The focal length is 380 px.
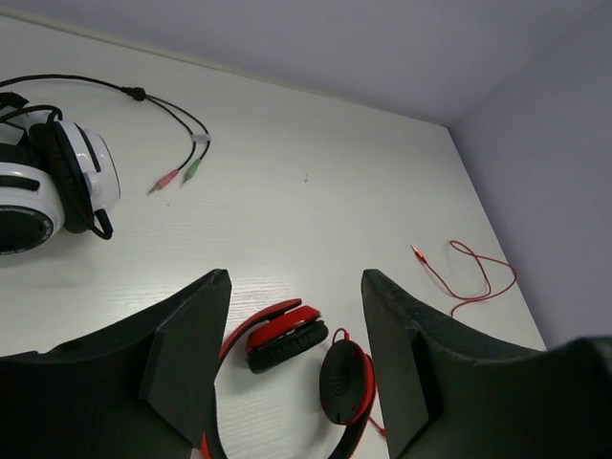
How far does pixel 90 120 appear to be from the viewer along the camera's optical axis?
43.2cm

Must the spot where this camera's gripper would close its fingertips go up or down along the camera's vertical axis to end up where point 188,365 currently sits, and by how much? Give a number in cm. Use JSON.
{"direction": "down", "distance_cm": 1.8}

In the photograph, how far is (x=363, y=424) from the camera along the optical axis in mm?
384

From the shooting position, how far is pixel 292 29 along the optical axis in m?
0.566

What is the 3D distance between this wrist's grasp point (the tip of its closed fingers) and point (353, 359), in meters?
0.273

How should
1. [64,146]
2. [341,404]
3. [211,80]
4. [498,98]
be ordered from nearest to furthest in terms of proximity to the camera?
[64,146] < [341,404] < [211,80] < [498,98]

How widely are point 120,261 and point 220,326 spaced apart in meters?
0.297

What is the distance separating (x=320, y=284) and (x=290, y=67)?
0.377 metres

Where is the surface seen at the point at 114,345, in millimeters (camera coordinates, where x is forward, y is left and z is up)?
(72, 38, -22)

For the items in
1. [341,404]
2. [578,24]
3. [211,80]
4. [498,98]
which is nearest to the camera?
[341,404]

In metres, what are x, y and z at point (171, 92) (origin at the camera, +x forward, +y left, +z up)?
(0.512, 0.189, 0.196)

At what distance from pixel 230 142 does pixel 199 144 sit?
1.88 inches

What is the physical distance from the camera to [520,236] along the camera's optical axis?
0.764 metres

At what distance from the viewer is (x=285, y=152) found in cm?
57.4

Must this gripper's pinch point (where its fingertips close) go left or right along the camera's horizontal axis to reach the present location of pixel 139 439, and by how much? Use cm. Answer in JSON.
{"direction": "left", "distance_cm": 2.7}

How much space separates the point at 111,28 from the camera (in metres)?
0.498

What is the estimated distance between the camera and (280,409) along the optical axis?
401 millimetres

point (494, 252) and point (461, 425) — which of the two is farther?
point (494, 252)

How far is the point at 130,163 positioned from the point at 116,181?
105 millimetres

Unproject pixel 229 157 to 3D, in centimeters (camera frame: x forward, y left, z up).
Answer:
(51.4, 11.0, 10.6)

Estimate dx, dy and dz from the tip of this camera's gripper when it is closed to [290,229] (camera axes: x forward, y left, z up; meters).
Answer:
(0.364, 0.020, 0.023)

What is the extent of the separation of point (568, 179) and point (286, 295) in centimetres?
59.0

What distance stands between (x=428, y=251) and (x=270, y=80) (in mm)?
398

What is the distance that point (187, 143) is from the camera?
1.602 feet

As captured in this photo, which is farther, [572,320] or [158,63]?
[572,320]

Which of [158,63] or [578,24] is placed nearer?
[158,63]

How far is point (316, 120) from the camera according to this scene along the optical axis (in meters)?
0.647
